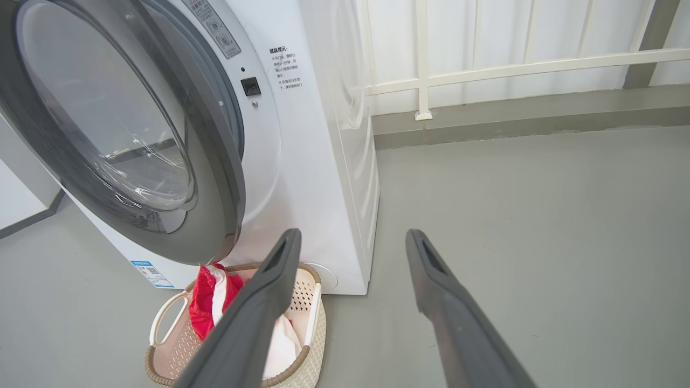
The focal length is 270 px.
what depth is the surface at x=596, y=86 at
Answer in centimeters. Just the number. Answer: 105.4
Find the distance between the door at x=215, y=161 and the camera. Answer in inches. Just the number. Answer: 10.7
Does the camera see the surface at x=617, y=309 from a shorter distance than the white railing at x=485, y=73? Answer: yes
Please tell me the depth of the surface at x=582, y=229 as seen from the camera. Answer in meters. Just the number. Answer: 0.595
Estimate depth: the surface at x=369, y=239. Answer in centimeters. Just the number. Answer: 62.1
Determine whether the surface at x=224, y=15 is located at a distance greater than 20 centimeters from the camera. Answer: yes
